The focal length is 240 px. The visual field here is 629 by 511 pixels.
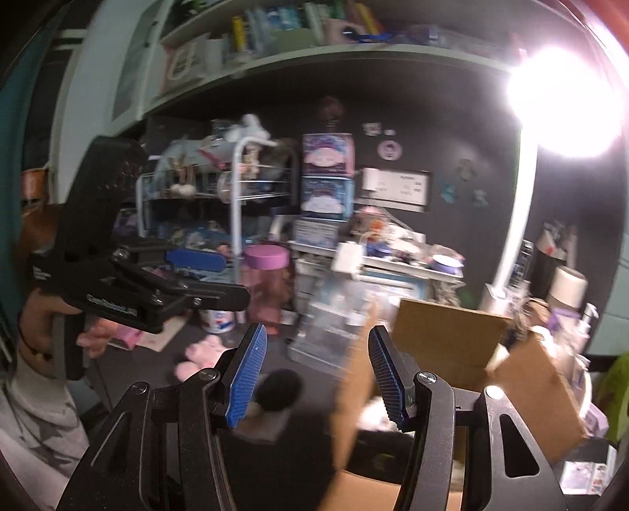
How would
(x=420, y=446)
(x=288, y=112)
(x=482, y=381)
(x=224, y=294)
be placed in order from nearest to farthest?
(x=420, y=446) < (x=224, y=294) < (x=482, y=381) < (x=288, y=112)

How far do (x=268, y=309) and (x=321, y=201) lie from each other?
225 mm

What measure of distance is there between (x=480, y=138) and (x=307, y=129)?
43.9 cm

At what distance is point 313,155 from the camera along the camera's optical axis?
42.8cm

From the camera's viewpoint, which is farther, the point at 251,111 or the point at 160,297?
the point at 251,111

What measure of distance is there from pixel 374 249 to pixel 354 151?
276 millimetres

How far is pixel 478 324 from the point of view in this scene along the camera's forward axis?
0.196 metres

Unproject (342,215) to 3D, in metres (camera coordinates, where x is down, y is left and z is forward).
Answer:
(-0.102, -0.054, 0.459)

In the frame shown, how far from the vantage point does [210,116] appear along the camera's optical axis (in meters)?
0.609

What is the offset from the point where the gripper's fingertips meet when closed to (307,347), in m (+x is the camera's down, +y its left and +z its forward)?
(0.097, 0.013, 0.263)

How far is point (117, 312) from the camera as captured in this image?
0.329ft

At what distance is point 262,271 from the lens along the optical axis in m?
0.380

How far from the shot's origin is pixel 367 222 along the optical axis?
18.43 inches

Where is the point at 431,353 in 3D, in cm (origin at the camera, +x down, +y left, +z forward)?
(9.1, -12.5, 22.6)

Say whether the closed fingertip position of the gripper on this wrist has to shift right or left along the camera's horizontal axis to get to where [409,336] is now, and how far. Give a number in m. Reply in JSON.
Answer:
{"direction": "right", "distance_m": 0.098}

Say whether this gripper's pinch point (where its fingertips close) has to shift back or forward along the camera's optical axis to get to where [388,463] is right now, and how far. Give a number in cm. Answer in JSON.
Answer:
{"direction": "forward", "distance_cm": 2.2}

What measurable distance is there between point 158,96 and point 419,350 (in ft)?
2.713

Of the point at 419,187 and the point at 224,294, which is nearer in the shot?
the point at 224,294

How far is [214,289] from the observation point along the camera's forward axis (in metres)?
0.146

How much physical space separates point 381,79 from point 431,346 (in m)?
0.466

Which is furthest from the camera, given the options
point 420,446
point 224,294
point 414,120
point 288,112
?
point 288,112

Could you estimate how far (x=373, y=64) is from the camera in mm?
290

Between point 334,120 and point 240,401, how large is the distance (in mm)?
521

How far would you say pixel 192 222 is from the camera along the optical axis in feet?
1.774

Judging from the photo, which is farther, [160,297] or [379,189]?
[379,189]

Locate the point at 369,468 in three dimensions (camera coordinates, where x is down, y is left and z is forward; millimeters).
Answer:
(175, -48, 153)

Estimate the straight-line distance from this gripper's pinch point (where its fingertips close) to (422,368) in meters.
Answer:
0.176
